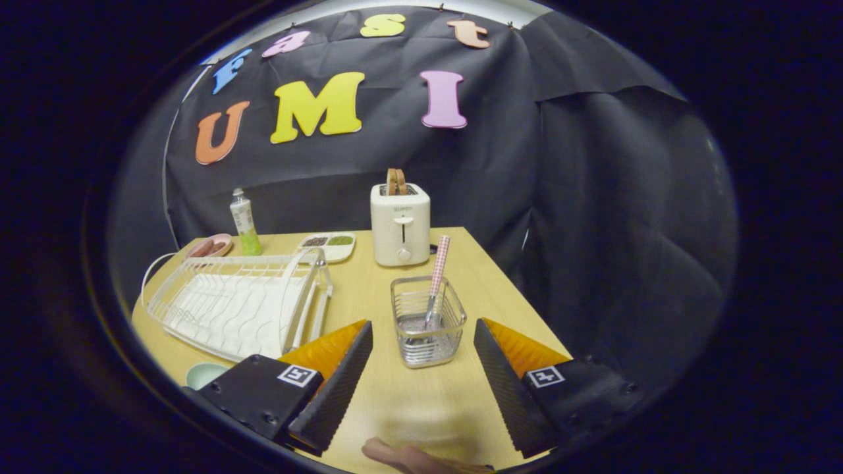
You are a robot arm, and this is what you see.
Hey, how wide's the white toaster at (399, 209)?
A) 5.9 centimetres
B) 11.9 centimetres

B

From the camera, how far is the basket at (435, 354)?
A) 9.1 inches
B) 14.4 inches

A

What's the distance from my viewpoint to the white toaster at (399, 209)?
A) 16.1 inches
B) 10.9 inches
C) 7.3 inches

A

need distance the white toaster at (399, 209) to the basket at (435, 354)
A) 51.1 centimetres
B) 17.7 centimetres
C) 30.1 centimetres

C

